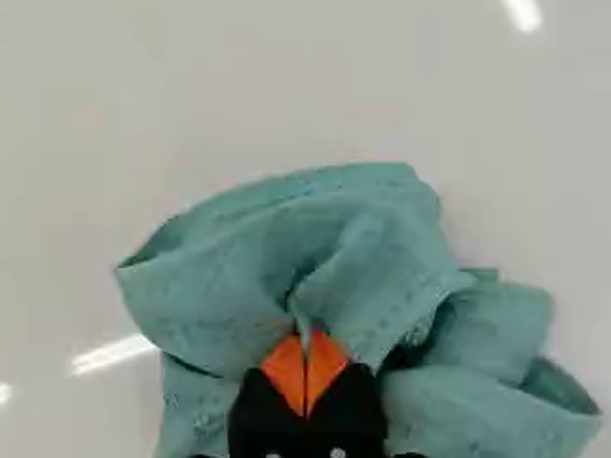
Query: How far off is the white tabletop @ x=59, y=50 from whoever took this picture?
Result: Somewhere near 29 cm.
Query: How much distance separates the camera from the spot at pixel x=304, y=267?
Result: The spot at pixel x=304, y=267 sits about 18 cm away.
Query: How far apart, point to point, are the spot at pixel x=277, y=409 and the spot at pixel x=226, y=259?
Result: They're about 6 cm apart.
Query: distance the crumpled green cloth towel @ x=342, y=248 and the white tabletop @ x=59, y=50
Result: It's about 23 cm.
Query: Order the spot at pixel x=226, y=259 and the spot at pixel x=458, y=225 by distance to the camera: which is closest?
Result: the spot at pixel x=226, y=259
